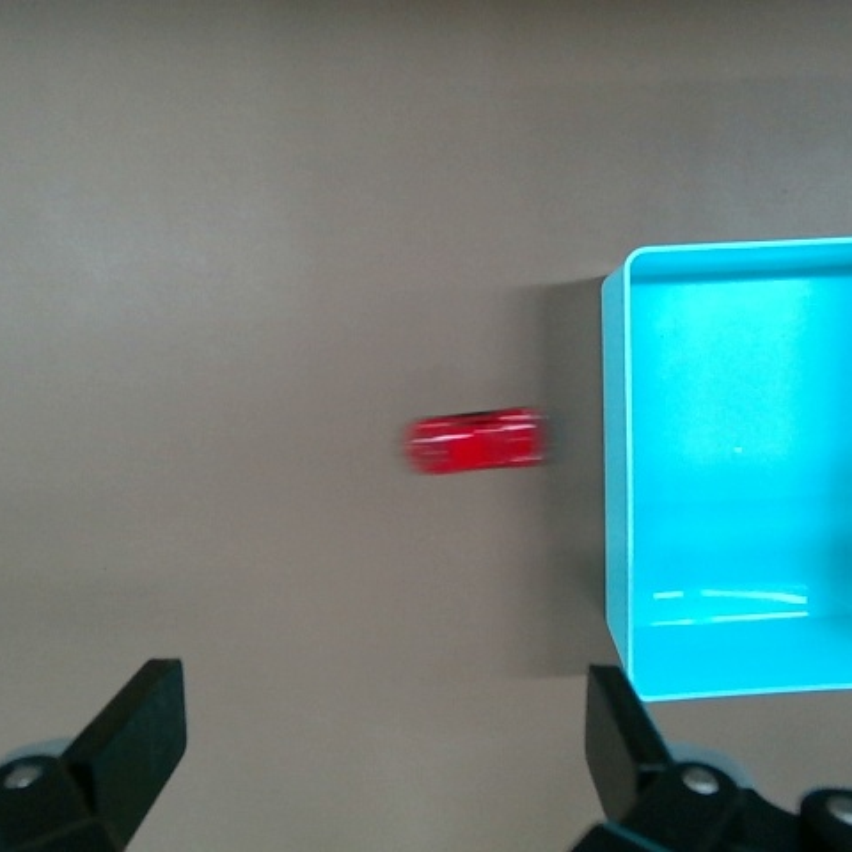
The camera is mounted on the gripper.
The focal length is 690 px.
The move that takes the tool tip to the red beetle toy seen at column 474, row 442, in its own frame, is 4.5 centimeters right, 0.2 centimeters up and 39.8 centimeters forward.
